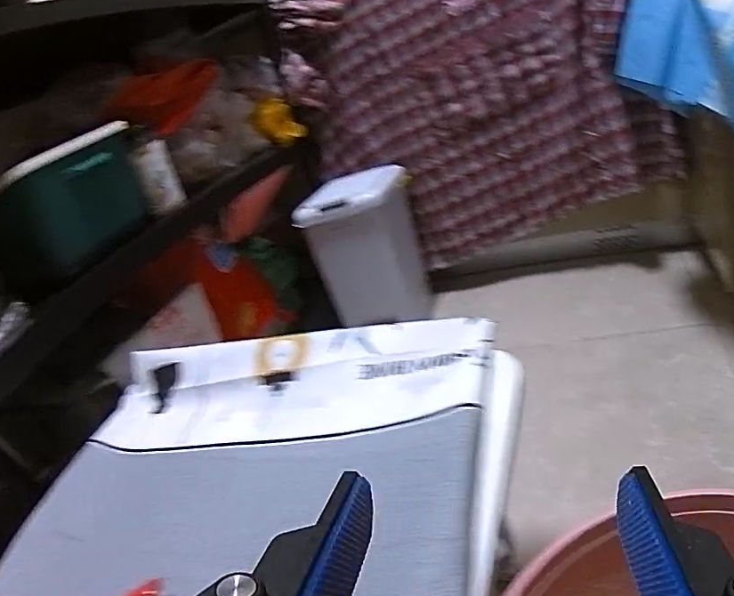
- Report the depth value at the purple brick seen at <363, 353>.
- I can't find the purple brick in this picture.
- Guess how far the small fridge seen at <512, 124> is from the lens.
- I don't see the small fridge anywhere in the frame.
- Distance of the spot at <377, 331> from the lens?
- 52.4 centimetres
- Find a pink bin. Give the pixel, then the depth in cm.
- <548, 568>, 29.4 centimetres
